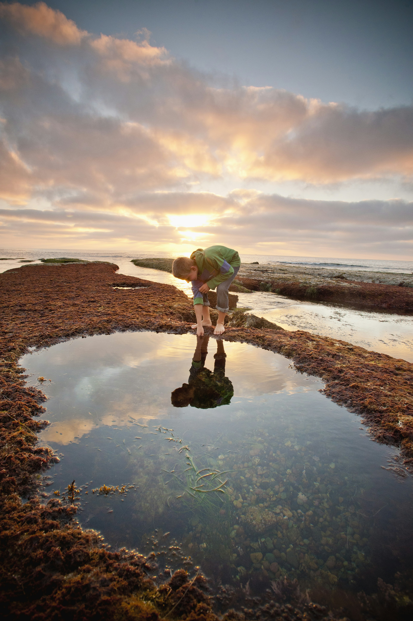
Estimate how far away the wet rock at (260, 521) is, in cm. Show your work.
Edge pixels: (244, 520), (276, 520)
Physical size ≈ 9.3 cm
Size in pixels = 276 − 244 = 32 px
Focal length ≈ 330 px
Depth = focal length × physical size / size in pixels = 330 × 9.3 / 32 = 95.9 cm
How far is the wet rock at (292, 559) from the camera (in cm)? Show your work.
Edge pixels: (286, 553), (298, 564)
Physical size ≈ 4.3 cm
Size in pixels = √((298 − 286)² + (564 − 553)²) = 16 px
Depth = focal length × physical size / size in pixels = 330 × 4.3 / 16 = 88.7 cm
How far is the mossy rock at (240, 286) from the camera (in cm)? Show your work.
Edge pixels: (229, 288), (252, 292)
Physical size ≈ 39.6 cm
Size in pixels = √((252 − 229)² + (292 − 288)²) = 23 px
Depth = focal length × physical size / size in pixels = 330 × 39.6 / 23 = 568.2 cm
